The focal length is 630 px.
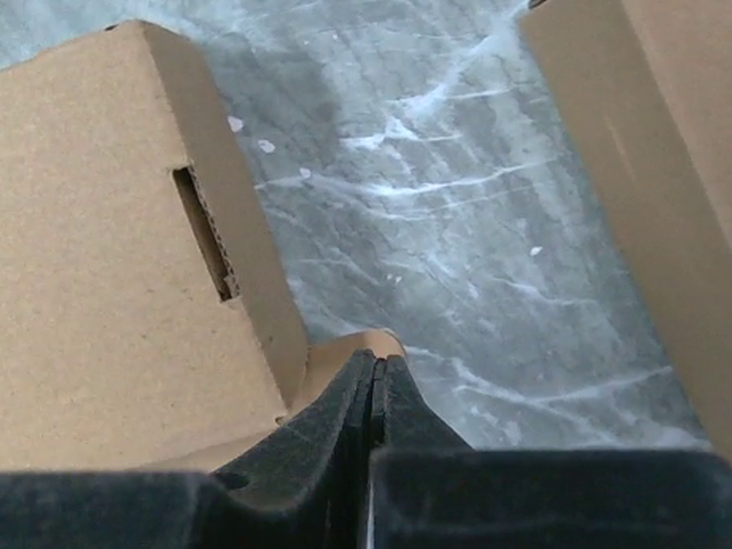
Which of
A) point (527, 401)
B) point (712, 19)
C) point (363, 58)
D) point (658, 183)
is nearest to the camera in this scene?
point (712, 19)

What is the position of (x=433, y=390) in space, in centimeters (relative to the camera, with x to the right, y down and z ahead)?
(2.2, 3.8, 20.2)

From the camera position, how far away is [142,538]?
0.04 m

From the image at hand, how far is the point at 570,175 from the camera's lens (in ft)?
0.61

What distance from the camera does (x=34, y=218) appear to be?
134mm

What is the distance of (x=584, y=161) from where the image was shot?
0.18m

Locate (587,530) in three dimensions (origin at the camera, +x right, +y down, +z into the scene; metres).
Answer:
(0.015, 0.017, 0.040)

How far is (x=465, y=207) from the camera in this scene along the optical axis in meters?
0.19

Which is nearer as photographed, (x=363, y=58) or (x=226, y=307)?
(x=226, y=307)

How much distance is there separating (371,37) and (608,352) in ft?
0.40

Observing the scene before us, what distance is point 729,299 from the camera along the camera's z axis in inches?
5.62

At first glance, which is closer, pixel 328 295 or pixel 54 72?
pixel 54 72

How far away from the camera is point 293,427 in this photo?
0.10 m

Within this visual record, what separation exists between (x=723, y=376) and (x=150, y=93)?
16.4 cm

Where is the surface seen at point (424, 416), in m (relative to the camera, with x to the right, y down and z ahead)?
(0.009, 0.023, 0.100)

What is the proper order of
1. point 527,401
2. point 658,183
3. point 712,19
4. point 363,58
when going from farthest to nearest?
point 527,401, point 363,58, point 658,183, point 712,19

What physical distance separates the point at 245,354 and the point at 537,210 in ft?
0.33

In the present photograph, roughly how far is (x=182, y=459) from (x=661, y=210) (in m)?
0.13

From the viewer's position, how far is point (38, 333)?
140 mm

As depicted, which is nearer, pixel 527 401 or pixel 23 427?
pixel 23 427

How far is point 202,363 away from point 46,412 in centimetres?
3.8

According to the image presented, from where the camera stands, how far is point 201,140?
14.7 centimetres

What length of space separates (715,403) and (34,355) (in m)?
0.19
